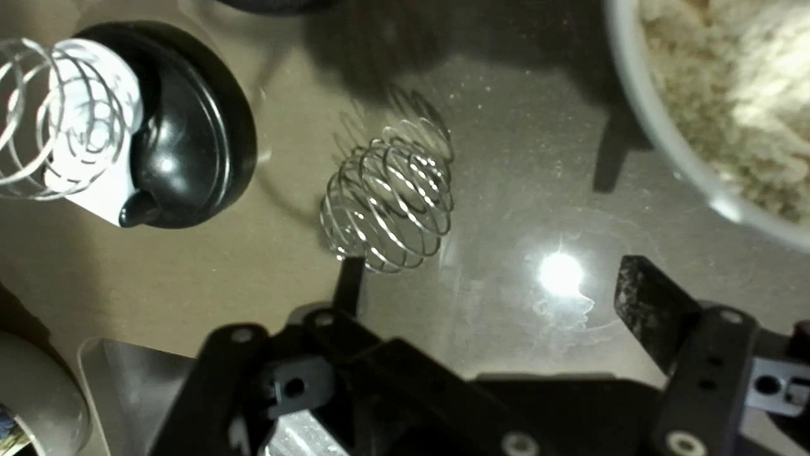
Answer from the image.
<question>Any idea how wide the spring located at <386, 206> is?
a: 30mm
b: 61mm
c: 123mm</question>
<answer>b</answer>
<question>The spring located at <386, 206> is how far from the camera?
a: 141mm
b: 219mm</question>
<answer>b</answer>
